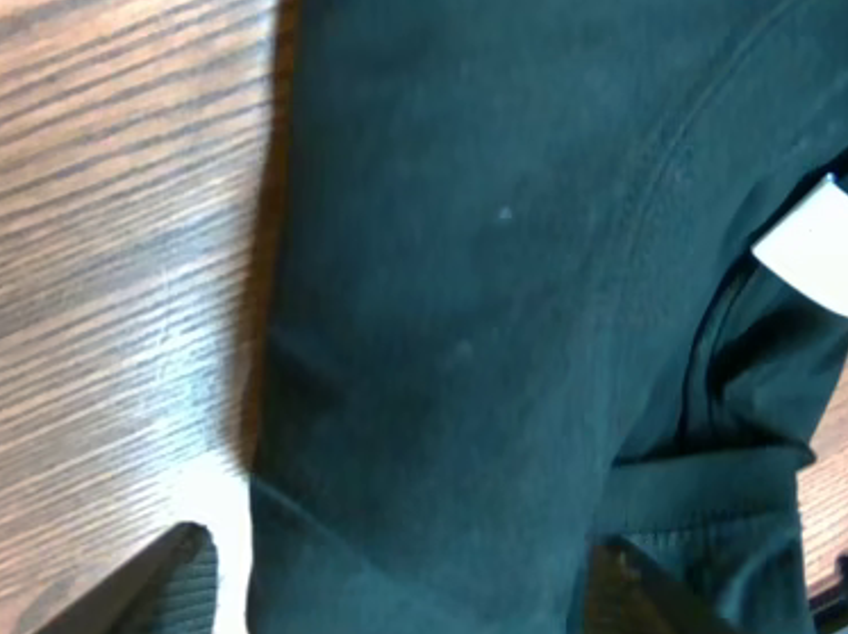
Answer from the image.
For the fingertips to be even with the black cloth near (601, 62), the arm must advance 4.7 in.
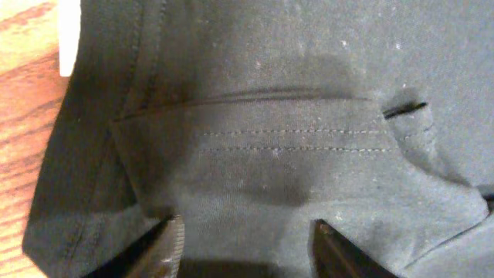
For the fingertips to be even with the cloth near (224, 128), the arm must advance 0.7 in.
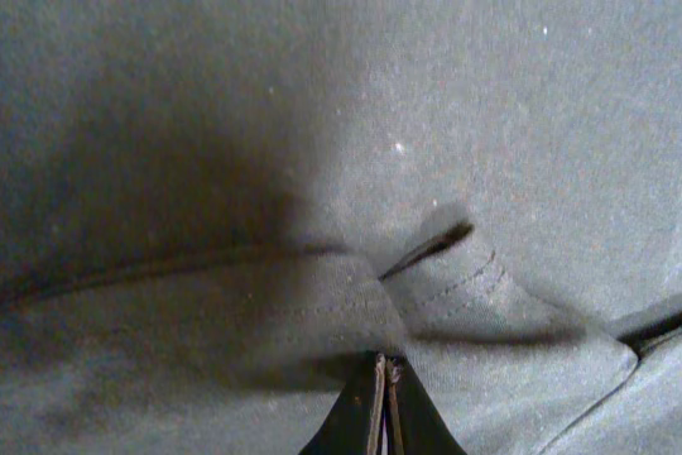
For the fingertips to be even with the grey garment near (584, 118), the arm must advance 2.3 in.
